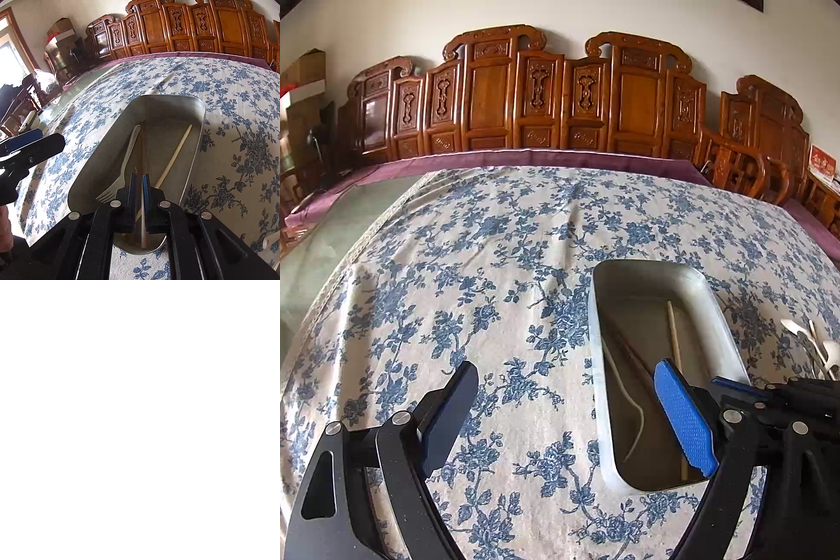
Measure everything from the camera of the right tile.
What depth does the camera see pixel (629, 203) at in centimeters? Round it. Tell me briefly.

48 cm from the camera.

What depth does the camera see pixel (519, 159) at in centimeters? Round it. Tell me briefly.

100 cm from the camera.

What depth does the camera see pixel (754, 451) at in centimeters? Round it. Tell me briefly.

5 cm from the camera.

What depth does the camera see pixel (442, 112) at in centimeters? Round it. Tell me briefly.

105 cm from the camera.

What depth does the camera see pixel (573, 191) at in centimeters? Round it. Tell me briefly.

50 cm from the camera.

What depth does the camera see pixel (794, 260) at in centimeters? Round it. Tell me briefly.

39 cm from the camera.

Estimate depth: pixel (561, 242). (Unit: centimeters) Round it. Tell me briefly.

Close to 37 cm.

How long would a straight line from pixel (754, 451) to pixel (629, 203) be in centimeters? Round it. Tell me briefly.

About 48 cm.

